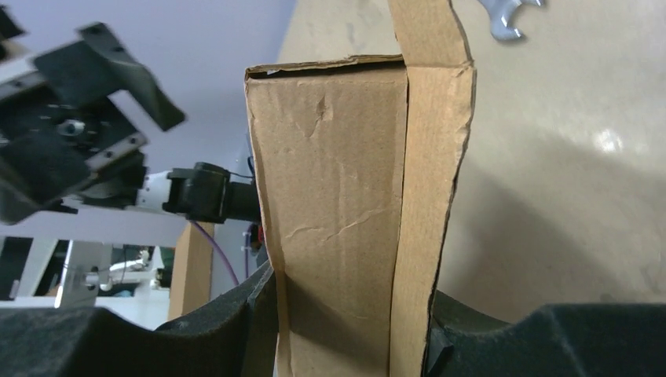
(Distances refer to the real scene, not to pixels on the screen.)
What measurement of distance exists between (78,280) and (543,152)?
4.697ft

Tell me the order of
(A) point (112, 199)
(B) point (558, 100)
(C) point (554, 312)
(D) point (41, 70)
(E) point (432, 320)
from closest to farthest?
(C) point (554, 312) → (E) point (432, 320) → (B) point (558, 100) → (D) point (41, 70) → (A) point (112, 199)

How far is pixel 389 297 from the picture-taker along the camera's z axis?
3.92 inches

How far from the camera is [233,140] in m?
0.818

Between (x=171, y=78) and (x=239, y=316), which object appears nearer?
(x=239, y=316)

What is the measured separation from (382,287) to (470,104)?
0.193 ft

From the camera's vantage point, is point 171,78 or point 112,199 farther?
point 171,78

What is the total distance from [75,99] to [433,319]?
30.1cm

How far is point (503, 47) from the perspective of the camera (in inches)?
8.83

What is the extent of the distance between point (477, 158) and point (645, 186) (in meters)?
0.093

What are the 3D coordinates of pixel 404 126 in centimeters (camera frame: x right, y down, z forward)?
(1.6, -1.6, 8.2)

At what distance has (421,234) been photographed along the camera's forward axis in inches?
3.08

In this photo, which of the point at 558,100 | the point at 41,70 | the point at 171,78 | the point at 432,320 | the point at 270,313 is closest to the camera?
the point at 432,320

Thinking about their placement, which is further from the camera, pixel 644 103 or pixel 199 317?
pixel 644 103

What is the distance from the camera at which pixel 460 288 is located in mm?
227

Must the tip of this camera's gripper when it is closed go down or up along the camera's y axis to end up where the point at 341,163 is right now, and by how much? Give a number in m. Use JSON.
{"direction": "up", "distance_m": 0.034}

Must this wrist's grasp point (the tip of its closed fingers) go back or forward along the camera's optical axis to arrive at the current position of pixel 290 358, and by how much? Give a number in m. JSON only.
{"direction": "back", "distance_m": 0.030}

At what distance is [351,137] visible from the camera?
0.281 ft

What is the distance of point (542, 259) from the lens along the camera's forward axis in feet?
0.603

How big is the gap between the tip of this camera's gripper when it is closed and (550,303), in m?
0.125

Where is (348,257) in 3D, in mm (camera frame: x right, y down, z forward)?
(3, 18, 98)

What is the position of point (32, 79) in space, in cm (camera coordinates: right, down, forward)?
(-22.9, -8.5, 25.2)

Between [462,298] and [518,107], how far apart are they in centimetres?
12.7

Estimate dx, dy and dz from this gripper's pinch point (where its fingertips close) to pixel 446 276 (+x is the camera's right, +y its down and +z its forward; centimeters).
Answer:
(7.7, 3.2, 9.1)

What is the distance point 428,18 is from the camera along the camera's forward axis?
0.203 feet

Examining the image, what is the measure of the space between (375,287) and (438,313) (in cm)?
2.3

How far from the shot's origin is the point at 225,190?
517mm
